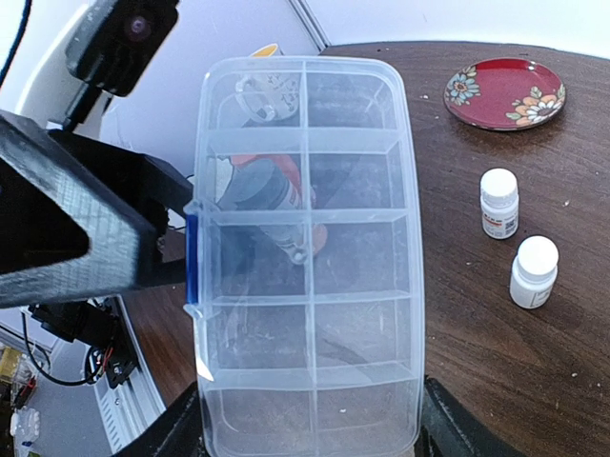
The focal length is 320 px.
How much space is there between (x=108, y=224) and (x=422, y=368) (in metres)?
0.09

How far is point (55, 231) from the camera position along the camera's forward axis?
84mm

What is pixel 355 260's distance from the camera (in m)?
0.09

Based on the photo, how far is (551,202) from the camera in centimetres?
23.9

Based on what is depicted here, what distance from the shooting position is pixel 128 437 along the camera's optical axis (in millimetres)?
308

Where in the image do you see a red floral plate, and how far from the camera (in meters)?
(503, 92), 0.330 meters

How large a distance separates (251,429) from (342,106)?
10.0 cm

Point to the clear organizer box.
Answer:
[305,257]

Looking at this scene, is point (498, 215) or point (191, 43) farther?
point (191, 43)

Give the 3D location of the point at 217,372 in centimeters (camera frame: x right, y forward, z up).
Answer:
(-2.6, 8.1, -4.1)

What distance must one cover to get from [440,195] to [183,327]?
343 millimetres

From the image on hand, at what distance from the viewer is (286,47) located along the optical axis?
2.311ft

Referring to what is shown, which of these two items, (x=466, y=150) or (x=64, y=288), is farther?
(x=466, y=150)

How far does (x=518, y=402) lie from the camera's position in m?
0.17

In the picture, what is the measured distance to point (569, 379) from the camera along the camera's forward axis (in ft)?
0.52

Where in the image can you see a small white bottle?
[498,202]

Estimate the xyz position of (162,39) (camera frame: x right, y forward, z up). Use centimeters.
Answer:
(-6.9, 12.2, 8.7)

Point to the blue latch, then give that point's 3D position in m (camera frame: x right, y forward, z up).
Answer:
[192, 262], at (-0.032, 0.083, -0.010)

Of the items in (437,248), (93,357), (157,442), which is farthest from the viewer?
(93,357)

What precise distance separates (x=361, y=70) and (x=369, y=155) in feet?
0.10

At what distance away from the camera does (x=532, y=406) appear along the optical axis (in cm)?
16.4
